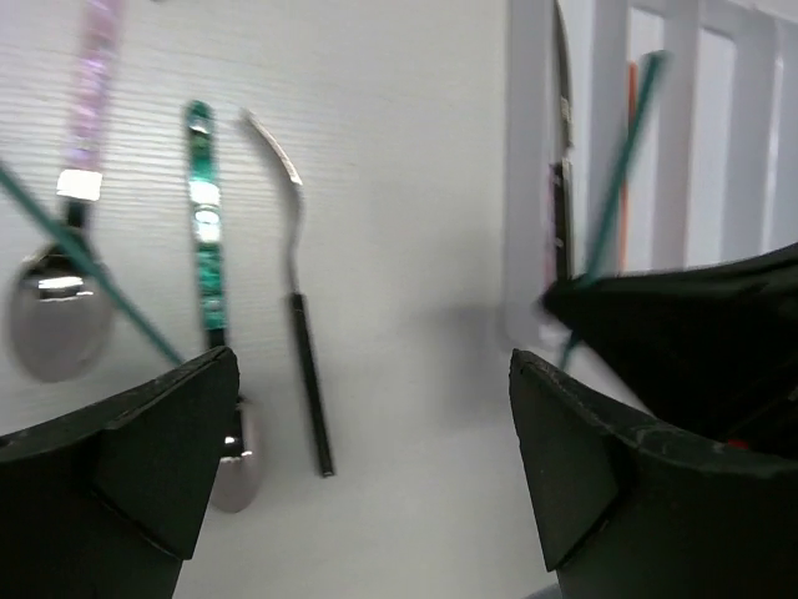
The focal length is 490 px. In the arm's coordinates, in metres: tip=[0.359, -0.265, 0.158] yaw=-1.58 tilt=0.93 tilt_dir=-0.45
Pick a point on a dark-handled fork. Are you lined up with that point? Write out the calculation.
Dark-handled fork: at (299, 325)
Where the gripper would land, going straight down: (256, 318)
Error right in the picture ≈ 0.022 m
Error up in the picture ≈ -0.004 m
Picture right, in the arm's axes = (cos(yaw), sin(yaw)) = (cos(-1.58), sin(-1.58)) = (-0.009, -1.000)
Picture up, in the arm's axes = (-sin(yaw), cos(yaw)) = (1.000, -0.009)
Move = error right × picture right + error up × picture up = 0.022 × (-0.009, -1.000) + (-0.004) × (1.000, -0.009) = (-0.004, -0.022) m
Target = tip + move = (0.359, -0.265) + (-0.004, -0.022) = (0.355, -0.287) m
Distance to move = √((-0.004)² + (-0.022)²) = 0.022 m
Lined up (within 0.02 m)? 0.022 ≥ 0.02, so no
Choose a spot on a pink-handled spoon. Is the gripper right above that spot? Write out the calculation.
Pink-handled spoon: at (57, 322)
Where the gripper would land, going straight down: (256, 318)
Error right in the picture ≈ -0.092 m
Error up in the picture ≈ 0.004 m
Picture right, in the arm's axes = (cos(yaw), sin(yaw)) = (cos(-1.58), sin(-1.58)) = (-0.009, -1.000)
Picture up, in the arm's axes = (-sin(yaw), cos(yaw)) = (1.000, -0.009)
Move = error right × picture right + error up × picture up = -0.092 × (-0.009, -1.000) + 0.004 × (1.000, -0.009) = (0.005, 0.092) m
Target = tip + move = (0.359, -0.265) + (0.005, 0.092) = (0.364, -0.173) m
Distance to move = √(0.005² + 0.092²) = 0.092 m
Lined up (within 0.02 m)? 0.092 ≥ 0.02, so no
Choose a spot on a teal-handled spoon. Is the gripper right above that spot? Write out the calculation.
Teal-handled spoon: at (207, 262)
Where the gripper would land, going straight down: (256, 318)
Error right in the picture ≈ -0.027 m
Error up in the picture ≈ 0.031 m
Picture right, in the arm's axes = (cos(yaw), sin(yaw)) = (cos(-1.58), sin(-1.58)) = (-0.009, -1.000)
Picture up, in the arm's axes = (-sin(yaw), cos(yaw)) = (1.000, -0.009)
Move = error right × picture right + error up × picture up = -0.027 × (-0.009, -1.000) + 0.031 × (1.000, -0.009) = (0.031, 0.027) m
Target = tip + move = (0.359, -0.265) + (0.031, 0.027) = (0.390, -0.238) m
Distance to move = √(0.031² + 0.027²) = 0.041 m
Lined up (within 0.02 m)? 0.041 ≥ 0.02, so no
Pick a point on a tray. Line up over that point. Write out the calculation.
Tray: at (524, 187)
Where the gripper would land, going straight down: (256, 318)
Error right in the picture ≈ 0.187 m
Error up in the picture ≈ 0.086 m
Picture right, in the arm's axes = (cos(yaw), sin(yaw)) = (cos(-1.58), sin(-1.58)) = (-0.009, -1.000)
Picture up, in the arm's axes = (-sin(yaw), cos(yaw)) = (1.000, -0.009)
Move = error right × picture right + error up × picture up = 0.187 × (-0.009, -1.000) + 0.086 × (1.000, -0.009) = (0.084, -0.188) m
Target = tip + move = (0.359, -0.265) + (0.084, -0.188) = (0.443, -0.453) m
Distance to move = √(0.084² + (-0.188)²) = 0.206 m
Lined up before the move (within 0.02 m)? 0.206 ≥ 0.02, so no
